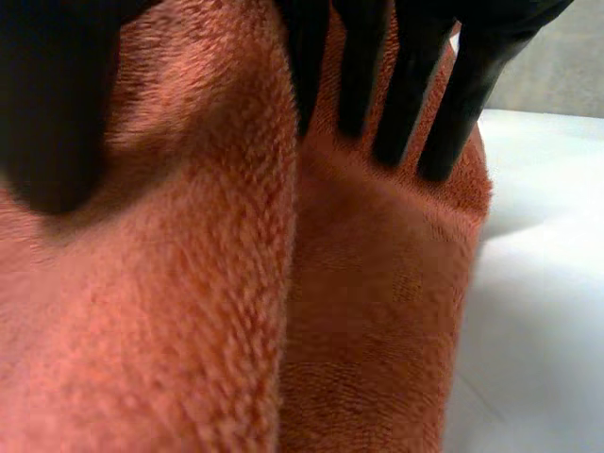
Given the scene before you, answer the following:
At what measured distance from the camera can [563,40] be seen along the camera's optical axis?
60.1 cm

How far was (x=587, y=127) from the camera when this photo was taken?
19.78 inches

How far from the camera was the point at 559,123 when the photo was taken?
1.825 feet

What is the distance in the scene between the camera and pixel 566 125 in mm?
536

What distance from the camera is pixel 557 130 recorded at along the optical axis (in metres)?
0.510

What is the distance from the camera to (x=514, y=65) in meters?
0.694

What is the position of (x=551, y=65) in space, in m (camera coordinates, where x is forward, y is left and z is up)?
(0.628, -0.431, 0.269)

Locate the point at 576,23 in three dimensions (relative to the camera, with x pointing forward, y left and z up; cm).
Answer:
(57.9, -43.5, 31.4)

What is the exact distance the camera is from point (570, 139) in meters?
0.456

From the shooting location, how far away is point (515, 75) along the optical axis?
0.697 metres

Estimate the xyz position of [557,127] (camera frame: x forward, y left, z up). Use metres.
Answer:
(0.523, -0.367, 0.136)

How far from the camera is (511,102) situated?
0.719 meters
